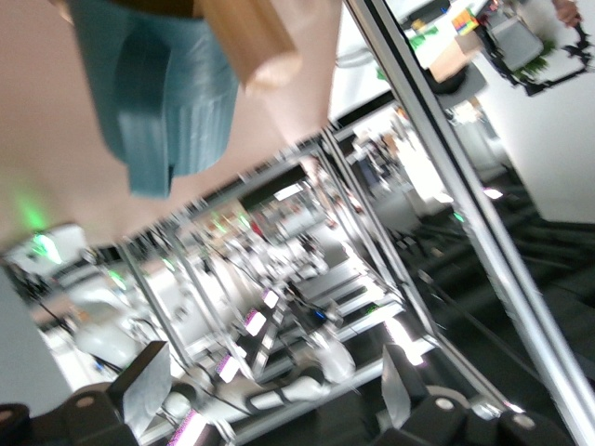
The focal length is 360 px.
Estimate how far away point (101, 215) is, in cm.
120.4
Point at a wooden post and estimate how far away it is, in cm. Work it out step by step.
Pixel: (252, 42)
Opposite edges: (224, 52), (280, 18)
Span in pixels = sqrt((280 - 224)^2 + (52 - 18)^2) = 66 px
Actual span ≈ 2.2 cm
Distance from the camera = focal length * actual span / span in pixels = 360 * 2.2 / 66 = 12.0 cm
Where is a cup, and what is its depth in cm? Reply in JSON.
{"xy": [159, 93], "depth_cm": 14.4}
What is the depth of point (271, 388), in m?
1.107
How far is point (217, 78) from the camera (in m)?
0.159
